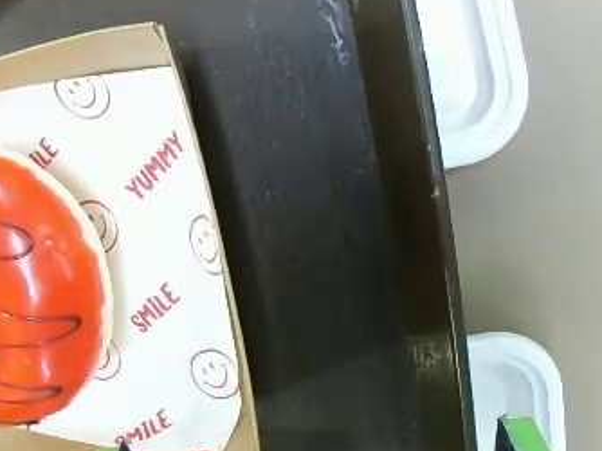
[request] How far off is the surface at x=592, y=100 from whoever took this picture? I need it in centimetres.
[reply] Around 36.4 centimetres.
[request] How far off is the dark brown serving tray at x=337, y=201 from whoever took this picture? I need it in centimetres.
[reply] Around 18.8 centimetres.
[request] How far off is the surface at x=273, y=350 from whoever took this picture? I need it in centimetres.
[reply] Around 20.2 centimetres.
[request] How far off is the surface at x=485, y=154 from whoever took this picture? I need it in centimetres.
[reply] Around 35.4 centimetres.
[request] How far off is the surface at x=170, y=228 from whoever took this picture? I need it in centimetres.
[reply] Around 18.1 centimetres.
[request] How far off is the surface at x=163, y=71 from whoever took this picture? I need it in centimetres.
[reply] Around 17.2 centimetres.
